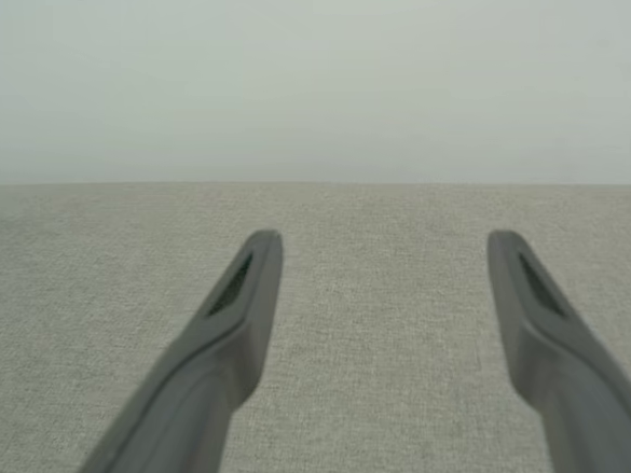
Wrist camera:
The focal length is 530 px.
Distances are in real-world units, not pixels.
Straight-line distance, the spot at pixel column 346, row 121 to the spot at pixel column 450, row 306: 38cm.
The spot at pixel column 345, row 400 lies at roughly 28cm from the camera.
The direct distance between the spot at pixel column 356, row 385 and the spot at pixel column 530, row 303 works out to 22cm.
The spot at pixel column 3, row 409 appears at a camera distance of 31cm.
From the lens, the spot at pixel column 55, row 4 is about 66cm away.
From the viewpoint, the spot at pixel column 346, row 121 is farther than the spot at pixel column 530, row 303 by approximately 57cm.
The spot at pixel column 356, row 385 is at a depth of 29cm.
